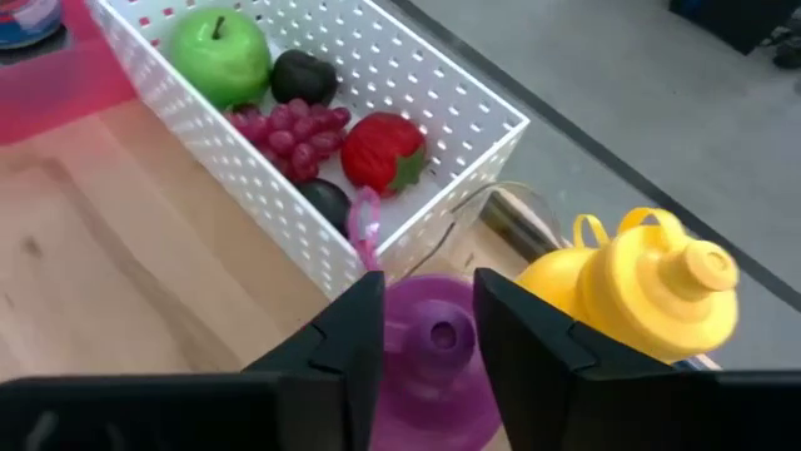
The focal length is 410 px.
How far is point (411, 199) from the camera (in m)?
0.34
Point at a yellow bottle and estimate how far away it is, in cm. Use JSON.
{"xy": [651, 282], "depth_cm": 14.1}
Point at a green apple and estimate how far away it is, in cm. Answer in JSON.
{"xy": [224, 55], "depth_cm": 31.6}
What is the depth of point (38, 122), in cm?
33.0
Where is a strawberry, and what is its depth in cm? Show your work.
Position in the image: (381, 149)
Opposite edges: (345, 138), (422, 167)
Apparent size = sqrt((422 - 345)^2 + (167 - 138)^2) = 82 px
True size ≈ 6.4 cm
Distance = focal length * true size / apparent size = 410 * 6.4 / 82 = 32.0 cm
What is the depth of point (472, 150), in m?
0.30
